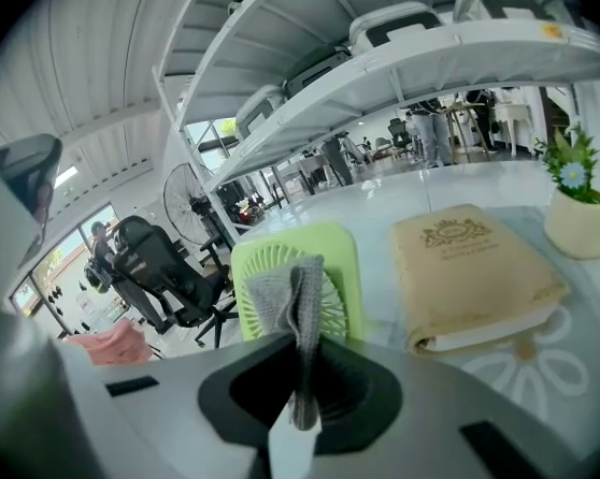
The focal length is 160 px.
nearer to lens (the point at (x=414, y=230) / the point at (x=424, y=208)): point at (x=414, y=230)
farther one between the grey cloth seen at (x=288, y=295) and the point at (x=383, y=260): point at (x=383, y=260)
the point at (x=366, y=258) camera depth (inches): 11.4
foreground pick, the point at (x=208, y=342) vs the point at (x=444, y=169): point at (x=444, y=169)
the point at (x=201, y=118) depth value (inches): 30.1
